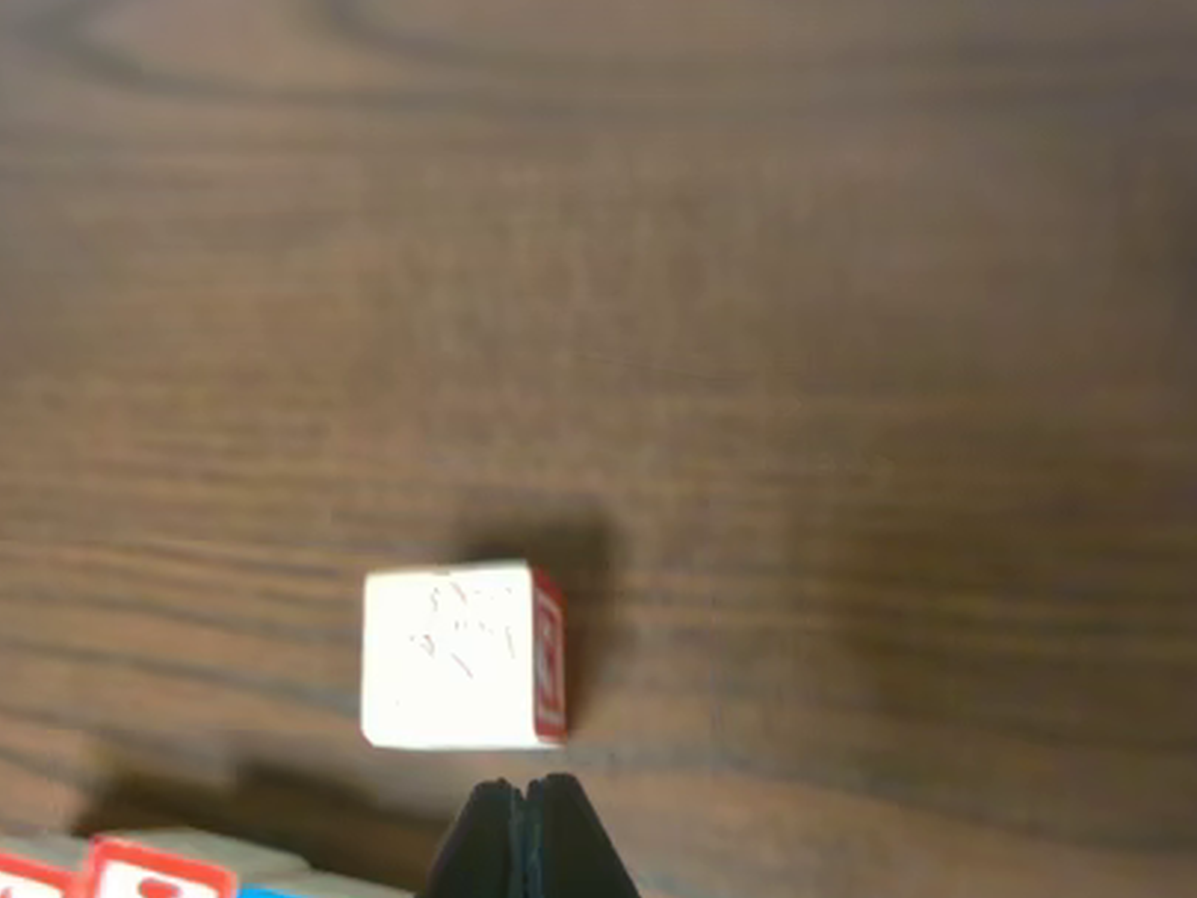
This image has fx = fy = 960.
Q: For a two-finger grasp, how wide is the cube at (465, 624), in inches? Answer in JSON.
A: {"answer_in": 1.4}
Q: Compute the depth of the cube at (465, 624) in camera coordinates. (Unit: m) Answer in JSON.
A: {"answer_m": 0.166}
